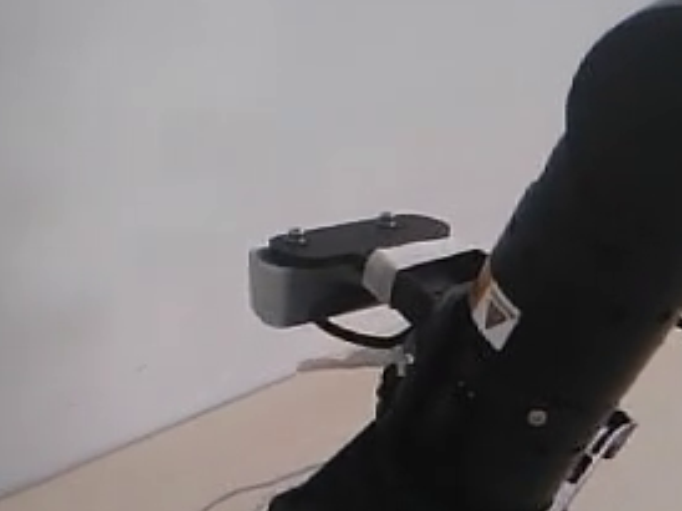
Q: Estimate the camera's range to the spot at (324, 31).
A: 0.636 m
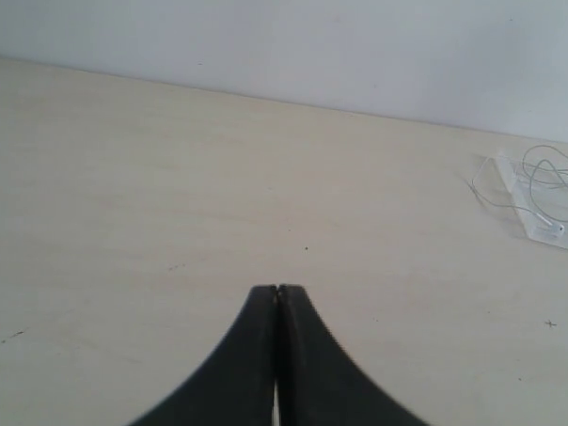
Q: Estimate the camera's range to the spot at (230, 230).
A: 0.424 m
